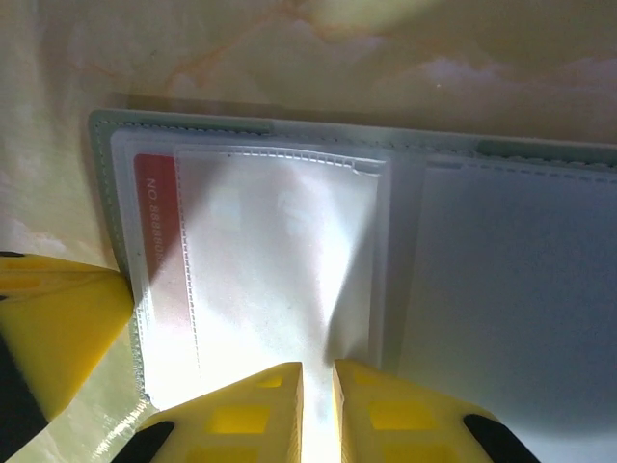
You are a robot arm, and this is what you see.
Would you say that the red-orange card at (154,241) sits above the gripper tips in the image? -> Yes.
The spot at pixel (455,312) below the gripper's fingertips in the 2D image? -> No.
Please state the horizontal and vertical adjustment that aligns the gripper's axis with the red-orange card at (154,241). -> 1.8 in to the left and 1.0 in up.
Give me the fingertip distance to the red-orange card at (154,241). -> About 2.3 in.
